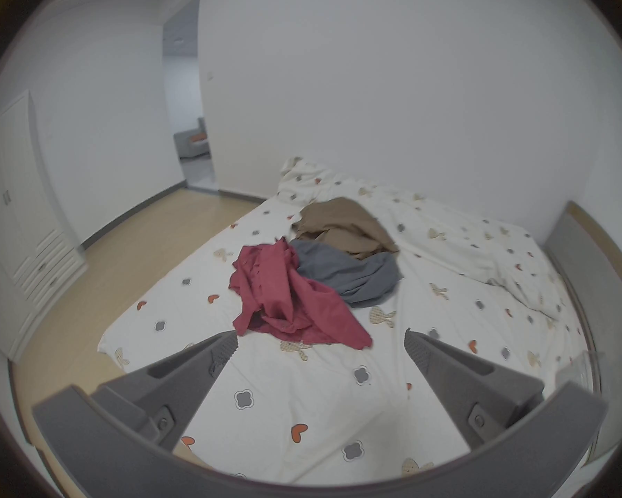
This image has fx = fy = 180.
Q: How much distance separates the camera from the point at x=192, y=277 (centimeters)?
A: 58.1 cm
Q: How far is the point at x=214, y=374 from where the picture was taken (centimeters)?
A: 7.1 cm
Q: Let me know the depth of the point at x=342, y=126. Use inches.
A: 38.5 in
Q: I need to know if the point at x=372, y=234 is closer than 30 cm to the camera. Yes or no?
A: no
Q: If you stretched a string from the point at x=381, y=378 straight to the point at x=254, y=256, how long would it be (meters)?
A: 0.443 m
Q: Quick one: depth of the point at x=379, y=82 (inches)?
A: 28.9 in
